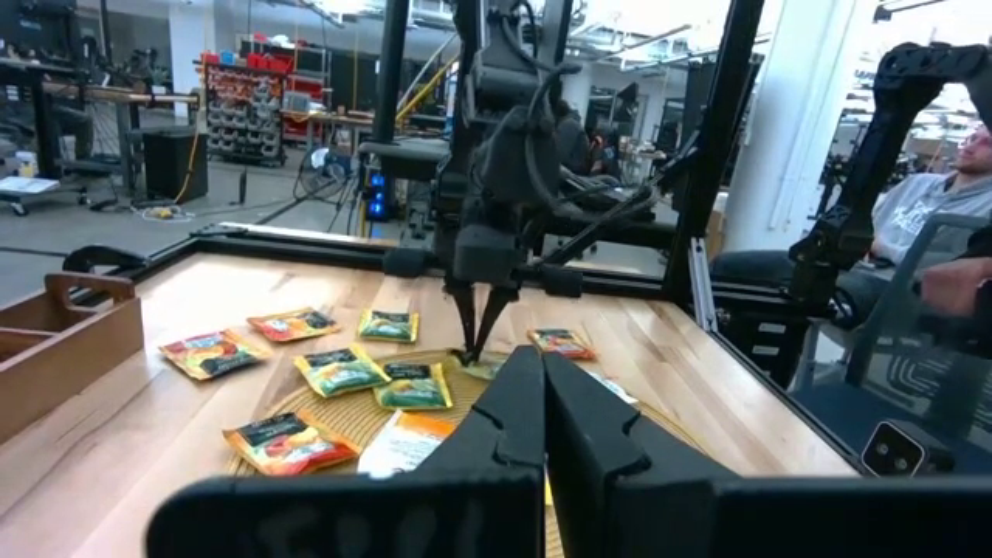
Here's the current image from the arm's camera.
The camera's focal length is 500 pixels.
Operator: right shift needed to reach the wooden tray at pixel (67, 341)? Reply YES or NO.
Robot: NO
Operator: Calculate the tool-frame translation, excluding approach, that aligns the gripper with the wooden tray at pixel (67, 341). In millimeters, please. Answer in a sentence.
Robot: To line the gripper up with the wooden tray at pixel (67, 341) in its own frame, it should move 344 mm left and 116 mm down.
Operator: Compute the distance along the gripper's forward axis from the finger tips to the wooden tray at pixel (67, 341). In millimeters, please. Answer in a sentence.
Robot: In the gripper's forward direction, the gap from the tips to the wooden tray at pixel (67, 341) measures 245 mm.
